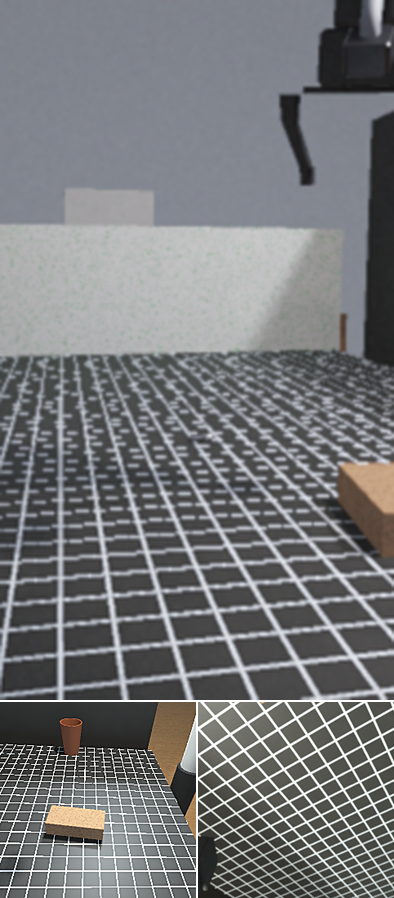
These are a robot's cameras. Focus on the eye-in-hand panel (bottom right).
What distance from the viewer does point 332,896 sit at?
0.72m

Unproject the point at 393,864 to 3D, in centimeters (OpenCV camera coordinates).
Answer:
(24.1, 16.0, 63.9)

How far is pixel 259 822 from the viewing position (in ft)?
1.70

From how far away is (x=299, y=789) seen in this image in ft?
1.54

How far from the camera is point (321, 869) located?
63.5 cm

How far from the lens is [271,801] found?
48.5 centimetres

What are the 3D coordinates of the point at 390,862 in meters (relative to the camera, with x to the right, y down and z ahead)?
(0.231, 0.153, 0.632)

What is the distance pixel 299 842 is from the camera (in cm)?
56.5

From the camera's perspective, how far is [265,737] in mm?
400

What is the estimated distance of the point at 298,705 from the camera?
1.212 feet

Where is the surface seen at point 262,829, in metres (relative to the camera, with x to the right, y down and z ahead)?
(-0.068, 0.061, 0.533)

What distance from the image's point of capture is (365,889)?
0.70m
